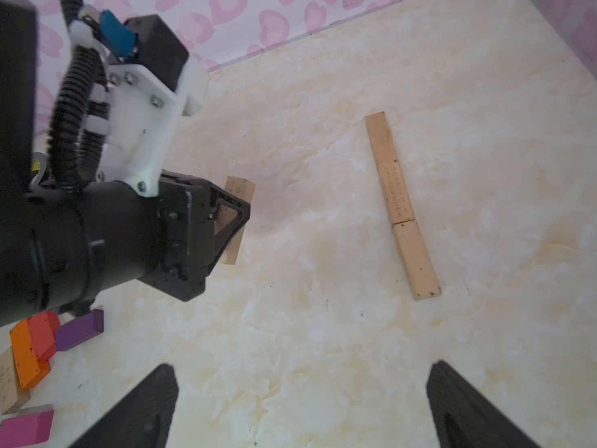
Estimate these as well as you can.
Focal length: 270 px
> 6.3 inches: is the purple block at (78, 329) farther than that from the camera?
yes
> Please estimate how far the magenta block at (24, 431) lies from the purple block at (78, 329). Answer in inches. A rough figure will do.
4
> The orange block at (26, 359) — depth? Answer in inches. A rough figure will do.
14
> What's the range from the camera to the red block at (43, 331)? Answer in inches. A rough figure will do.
14
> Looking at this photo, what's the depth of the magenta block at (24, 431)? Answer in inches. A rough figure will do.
12
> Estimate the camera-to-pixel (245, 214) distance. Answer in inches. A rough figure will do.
10
